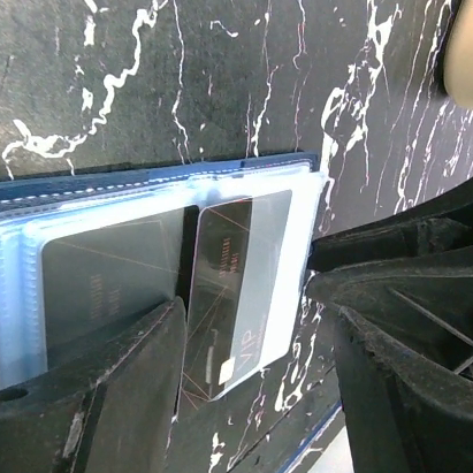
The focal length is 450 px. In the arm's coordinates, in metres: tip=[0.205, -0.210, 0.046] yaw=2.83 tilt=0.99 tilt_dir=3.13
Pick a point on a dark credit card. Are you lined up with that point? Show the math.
Dark credit card: at (241, 233)
Where the gripper would land if lowered vertically: (212, 292)
Offset right in the picture ≈ 0.016 m
Offset up in the picture ≈ 0.017 m
Picture right, in the arm's axes = (cos(yaw), sin(yaw)) = (cos(2.83), sin(2.83)) = (-0.952, 0.307)
Picture up, in the arm's axes = (-sin(yaw), cos(yaw)) = (-0.307, -0.952)
Move = offset right × picture right + offset up × picture up = 0.016 × (-0.952, 0.307) + 0.017 × (-0.307, -0.952) = (-0.020, -0.011) m
Target = tip + move = (0.205, -0.210) + (-0.020, -0.011) = (0.185, -0.221) m
Length of the move = √((-0.020)² + (-0.011)²) = 0.023 m
Lined up (within 0.02 m)? 0.023 ≥ 0.02, so no
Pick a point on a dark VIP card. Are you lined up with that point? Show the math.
Dark VIP card: at (107, 275)
Where the gripper would land if lowered vertically: (212, 292)
Offset right in the picture ≈ -0.035 m
Offset up in the picture ≈ 0.028 m
Picture right, in the arm's axes = (cos(yaw), sin(yaw)) = (cos(2.83), sin(2.83)) = (-0.952, 0.307)
Picture up, in the arm's axes = (-sin(yaw), cos(yaw)) = (-0.307, -0.952)
Move = offset right × picture right + offset up × picture up = -0.035 × (-0.952, 0.307) + 0.028 × (-0.307, -0.952) = (0.025, -0.037) m
Target = tip + move = (0.205, -0.210) + (0.025, -0.037) = (0.230, -0.247) m
Length of the move = √(0.025² + (-0.037)²) = 0.045 m
Lined up (within 0.02 m)? 0.045 ≥ 0.02, so no
